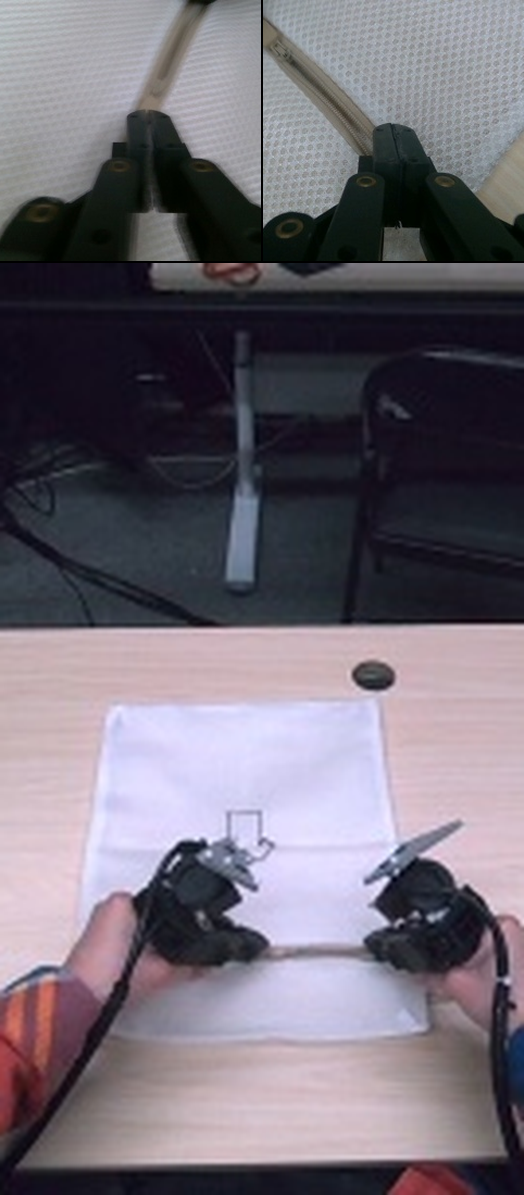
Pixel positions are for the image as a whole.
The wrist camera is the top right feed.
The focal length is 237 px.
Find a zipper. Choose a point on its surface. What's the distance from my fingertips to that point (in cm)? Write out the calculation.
Where the fingertips would meet: at (389, 144), depth: about 11.2 cm
Zipper: at (315, 82), depth: about 12.4 cm
Forward = object depth - fingertip depth = 12.4 - 11.2 = 1.2 cm
Right of the fingertips: about -3.8 cm
Down from the fingertips: about -3.2 cm
Total distance = sqrt(forward^2 + right^2 + down^2) = sqrt(1.2^2 + (-3.8)^2 + (-3.2)^2) = 5.1 cm
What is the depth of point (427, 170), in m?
0.074
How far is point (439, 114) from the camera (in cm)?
11.6
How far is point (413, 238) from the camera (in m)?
0.090
